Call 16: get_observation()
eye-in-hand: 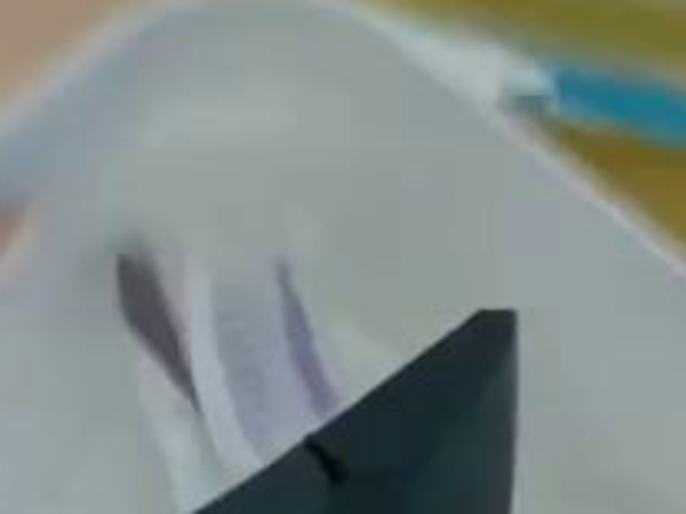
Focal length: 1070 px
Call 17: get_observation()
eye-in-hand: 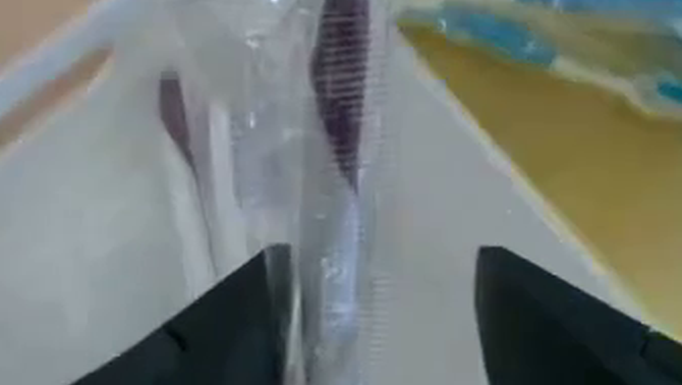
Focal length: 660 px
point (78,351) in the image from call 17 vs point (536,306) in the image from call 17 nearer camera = Point (536,306) in the image from call 17.
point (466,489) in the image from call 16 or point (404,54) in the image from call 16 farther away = Point (404,54) in the image from call 16.
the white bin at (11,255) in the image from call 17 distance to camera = 178 millimetres.
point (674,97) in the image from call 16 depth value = 228 millimetres.
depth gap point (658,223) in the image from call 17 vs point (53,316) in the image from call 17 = 68 millimetres.
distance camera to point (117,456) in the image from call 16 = 187 millimetres.
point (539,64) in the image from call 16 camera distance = 215 millimetres.
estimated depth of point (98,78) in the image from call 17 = 190 millimetres.
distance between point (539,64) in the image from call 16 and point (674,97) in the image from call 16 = 36 millimetres.
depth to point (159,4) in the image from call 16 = 132 millimetres.
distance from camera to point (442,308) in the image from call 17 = 213 millimetres.
